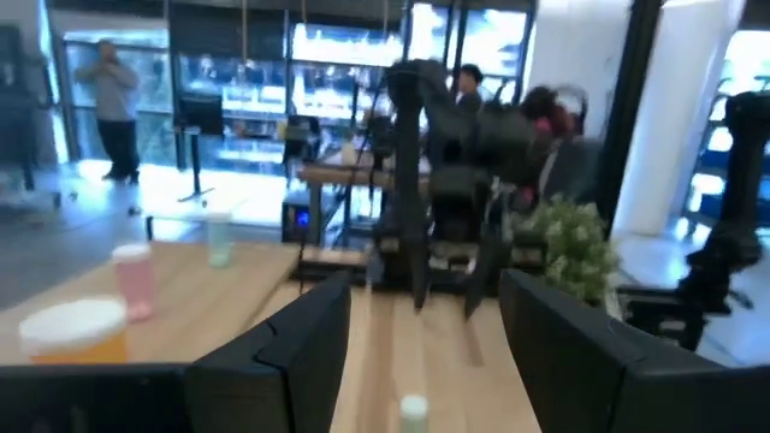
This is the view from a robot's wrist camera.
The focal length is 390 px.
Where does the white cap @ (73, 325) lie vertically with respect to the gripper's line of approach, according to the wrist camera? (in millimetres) Estimate: 65mm down.
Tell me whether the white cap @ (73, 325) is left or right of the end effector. Looks like left.
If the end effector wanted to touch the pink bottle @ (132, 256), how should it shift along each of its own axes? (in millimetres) Go 219mm to the left, 79mm down and 187mm forward.
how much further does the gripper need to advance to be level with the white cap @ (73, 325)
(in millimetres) Around 74mm to go.
